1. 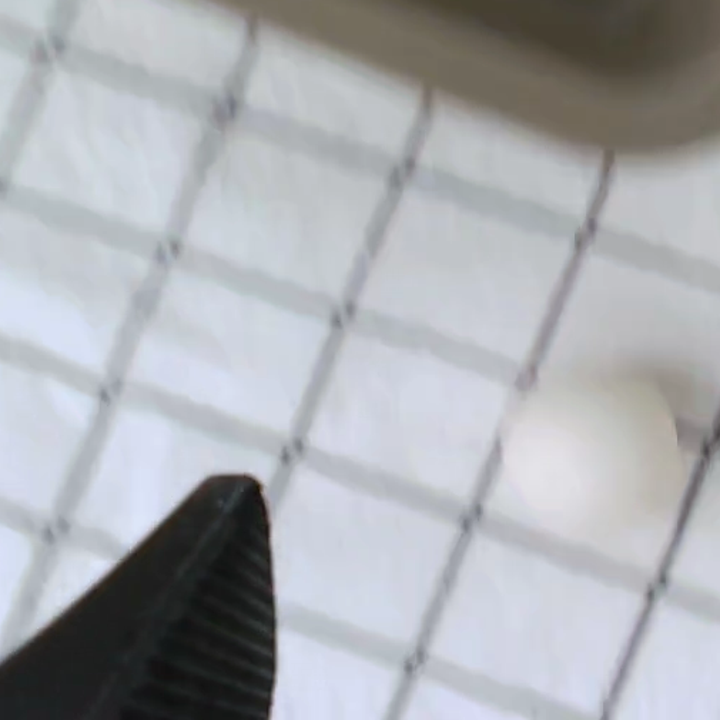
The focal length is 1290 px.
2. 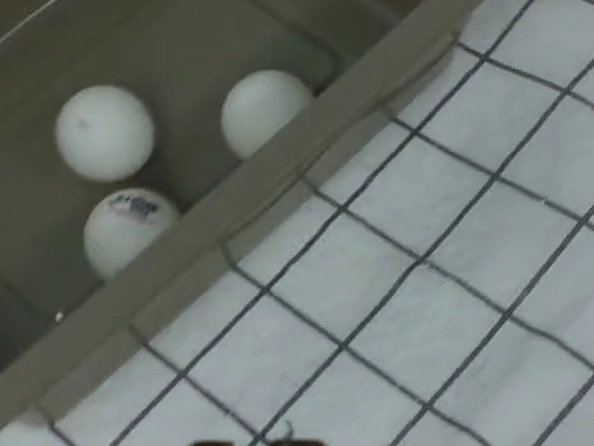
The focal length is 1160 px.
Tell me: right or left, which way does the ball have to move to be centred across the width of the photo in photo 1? left
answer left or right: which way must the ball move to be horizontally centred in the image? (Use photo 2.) right
